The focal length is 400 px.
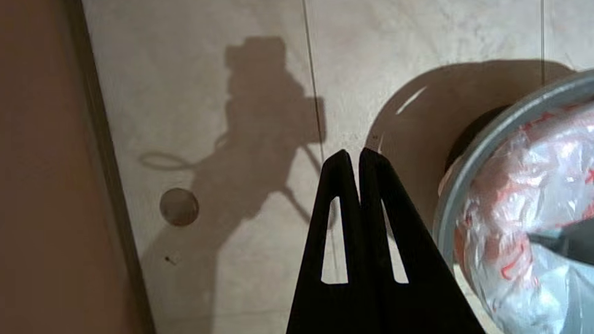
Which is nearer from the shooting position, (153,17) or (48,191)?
(48,191)

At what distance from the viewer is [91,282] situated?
53.6 centimetres

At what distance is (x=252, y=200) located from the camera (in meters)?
0.611

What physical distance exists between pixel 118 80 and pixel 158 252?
0.270 m

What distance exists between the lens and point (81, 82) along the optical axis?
22.84 inches

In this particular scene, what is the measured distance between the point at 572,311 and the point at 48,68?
64.2 centimetres

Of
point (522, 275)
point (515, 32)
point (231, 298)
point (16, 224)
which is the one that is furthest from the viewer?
point (231, 298)

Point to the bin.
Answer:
[478,145]

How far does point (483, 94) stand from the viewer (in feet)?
1.790

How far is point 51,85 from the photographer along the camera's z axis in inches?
20.55

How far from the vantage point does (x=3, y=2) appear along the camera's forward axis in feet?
1.541

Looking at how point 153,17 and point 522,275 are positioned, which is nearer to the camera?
point 522,275

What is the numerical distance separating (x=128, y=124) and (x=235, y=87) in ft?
0.573

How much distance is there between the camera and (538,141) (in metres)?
0.297

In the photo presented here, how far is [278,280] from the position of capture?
2.051 ft

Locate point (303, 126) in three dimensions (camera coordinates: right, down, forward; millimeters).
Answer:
(11, -60, 585)

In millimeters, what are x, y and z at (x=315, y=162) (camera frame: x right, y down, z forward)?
(28, -7, 592)

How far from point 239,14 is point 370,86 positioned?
0.211 m
